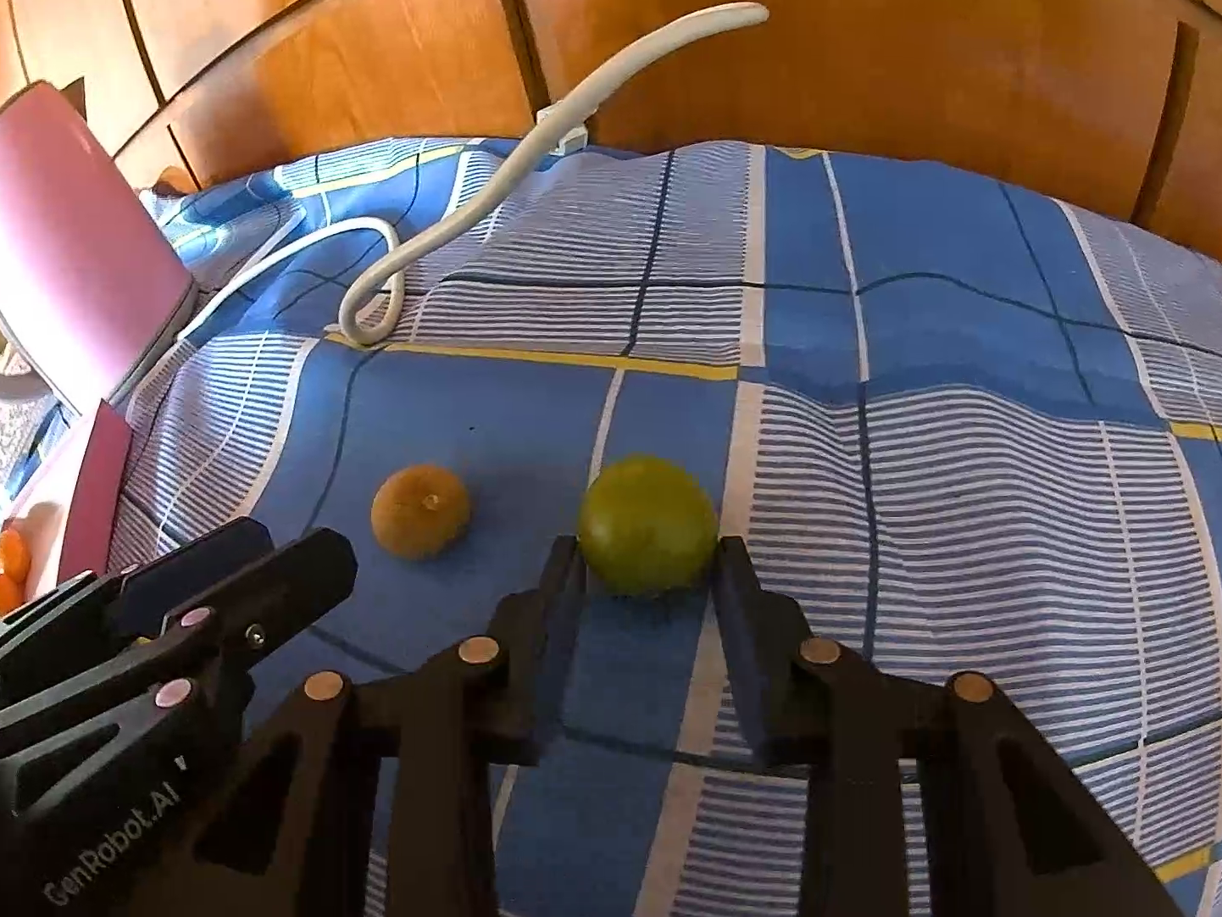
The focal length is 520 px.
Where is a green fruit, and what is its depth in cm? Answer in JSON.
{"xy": [647, 522], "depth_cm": 10.8}
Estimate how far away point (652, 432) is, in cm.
14.7
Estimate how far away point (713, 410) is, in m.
0.149
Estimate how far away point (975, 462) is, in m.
0.128
